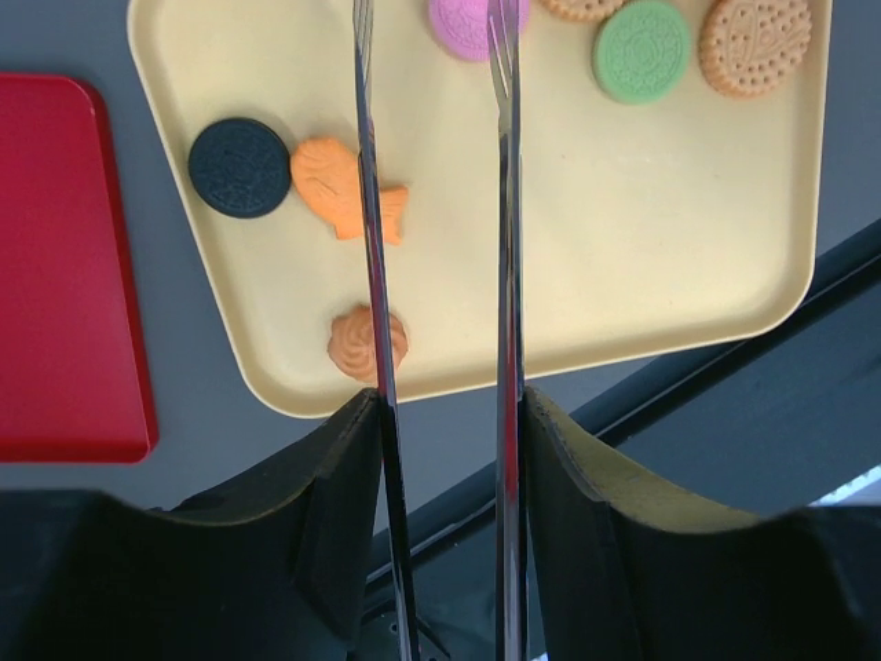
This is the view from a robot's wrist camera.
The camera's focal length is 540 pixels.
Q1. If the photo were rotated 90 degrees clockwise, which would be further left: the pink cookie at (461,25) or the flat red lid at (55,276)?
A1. the flat red lid

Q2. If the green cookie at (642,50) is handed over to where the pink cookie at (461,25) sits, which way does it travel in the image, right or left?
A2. left

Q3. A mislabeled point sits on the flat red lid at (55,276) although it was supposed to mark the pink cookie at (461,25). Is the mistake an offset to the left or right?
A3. left

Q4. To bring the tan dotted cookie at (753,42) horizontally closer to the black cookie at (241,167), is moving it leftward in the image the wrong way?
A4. no

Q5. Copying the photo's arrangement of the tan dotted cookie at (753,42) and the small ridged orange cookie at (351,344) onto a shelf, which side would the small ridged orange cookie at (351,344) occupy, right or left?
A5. left

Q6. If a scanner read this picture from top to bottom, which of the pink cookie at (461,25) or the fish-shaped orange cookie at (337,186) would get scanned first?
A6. the pink cookie

